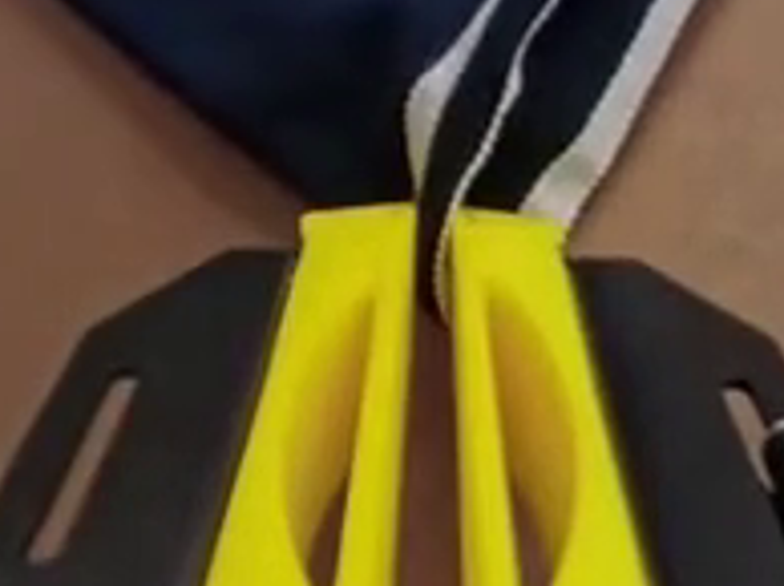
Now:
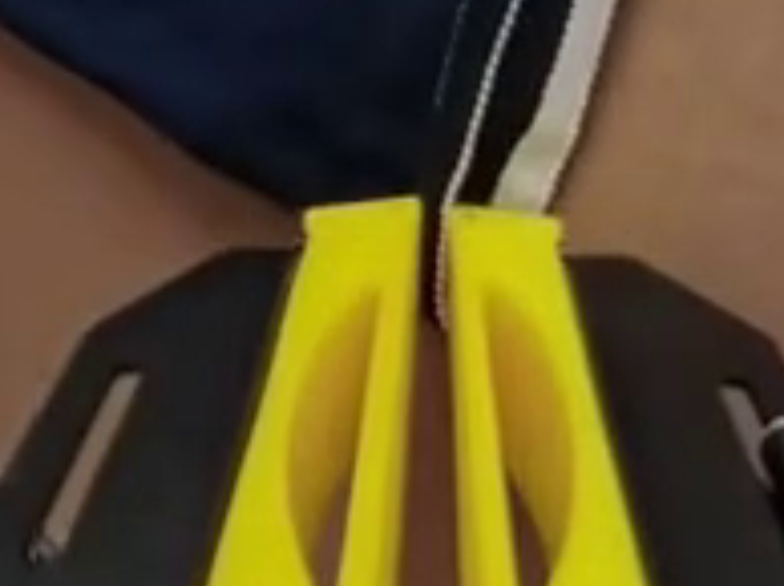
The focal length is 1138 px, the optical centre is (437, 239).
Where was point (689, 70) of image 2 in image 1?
[714, 149]
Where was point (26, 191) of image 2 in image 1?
[23, 165]
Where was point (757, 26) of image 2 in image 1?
out of view
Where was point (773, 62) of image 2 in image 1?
out of view
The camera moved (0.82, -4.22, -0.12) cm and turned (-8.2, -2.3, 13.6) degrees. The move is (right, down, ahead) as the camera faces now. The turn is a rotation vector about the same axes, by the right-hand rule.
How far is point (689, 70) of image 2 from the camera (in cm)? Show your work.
In image 1: (714, 149)
Lens distortion: small
With the camera's turn undone = (714, 149) rotated by (8.2, 2.3, -13.6) degrees = (721, -89)
Shift in y = -89 − 70 = -159 px
Pixels from centre = -89 − 239 = -328 px
Depth = (focal length × move down − pixels from centre × move ahead) ÷ shift = (1138 × (-4.22) − (-328) × (-0.12)) ÷ (-159) = (-4802.36 − 39.36) ÷ (-159) = -4841.72 ÷ (-159) = 30.5 cm
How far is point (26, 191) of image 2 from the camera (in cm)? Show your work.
In image 1: (23, 165)
Lens distortion: too large to triangulate
Estimated depth ≈ 53.2 cm
